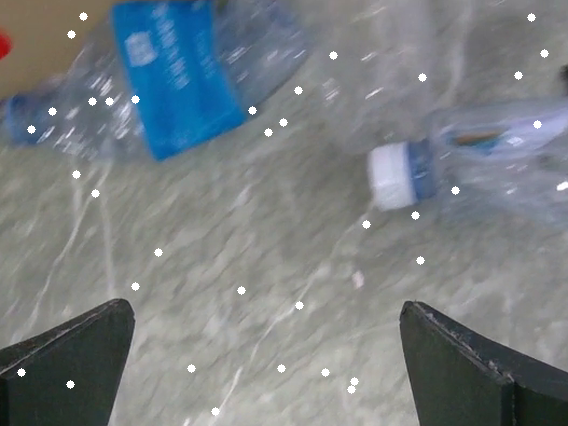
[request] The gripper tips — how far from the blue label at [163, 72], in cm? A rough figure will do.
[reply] Roughly 18 cm.
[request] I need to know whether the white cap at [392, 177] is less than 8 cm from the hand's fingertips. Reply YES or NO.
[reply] NO.
